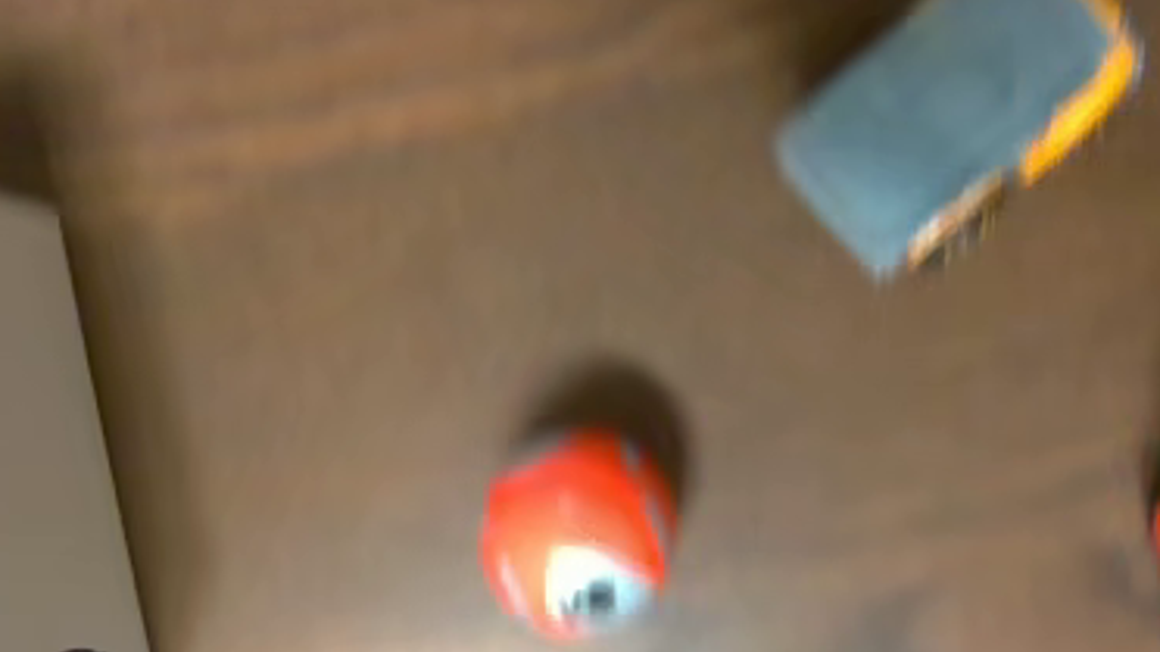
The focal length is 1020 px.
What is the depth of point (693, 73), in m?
0.335
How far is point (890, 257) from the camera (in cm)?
26.9
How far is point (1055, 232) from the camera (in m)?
0.318
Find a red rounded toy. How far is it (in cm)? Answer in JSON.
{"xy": [578, 513], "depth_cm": 28.3}
